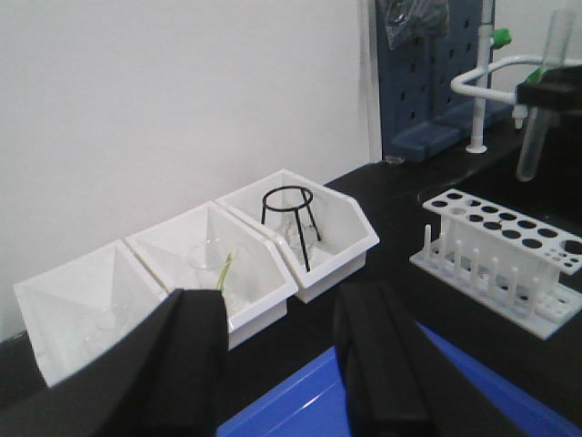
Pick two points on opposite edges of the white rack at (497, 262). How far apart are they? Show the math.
True span: about 13.3 cm
Edges: (476, 299), (525, 216)
Apparent span = sqrt((525 - 476)^2 + (299 - 216)^2) = 96 px
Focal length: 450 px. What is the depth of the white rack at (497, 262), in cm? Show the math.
Depth = focal length * true span / apparent span = 450 * 13.3 / 96 = 62.3 cm
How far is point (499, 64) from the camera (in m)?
0.966
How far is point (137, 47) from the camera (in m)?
0.674
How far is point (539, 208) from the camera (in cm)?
101.8
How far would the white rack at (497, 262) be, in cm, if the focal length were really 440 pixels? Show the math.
Depth = focal length * true span / apparent span = 440 * 13.3 / 96 = 61.0 cm
